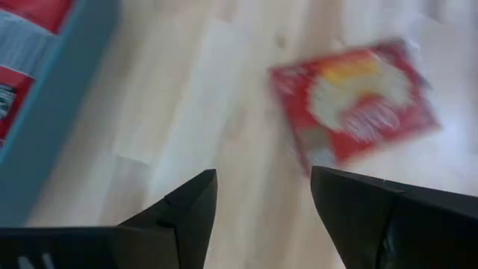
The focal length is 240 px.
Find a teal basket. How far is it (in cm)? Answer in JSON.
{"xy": [47, 115], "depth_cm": 15.3}
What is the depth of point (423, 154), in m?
0.265
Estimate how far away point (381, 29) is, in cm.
29.4
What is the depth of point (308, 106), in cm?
23.1
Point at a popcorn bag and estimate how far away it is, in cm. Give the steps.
Pixel: (351, 93)
Edges: (337, 54), (374, 149)
Span in the image = sqrt((374 - 337)^2 + (149 - 54)^2) = 102 px
Actual span: about 10.4 cm
Distance = focal length * actual span / span in the image = 240 * 10.4 / 102 = 24.5 cm
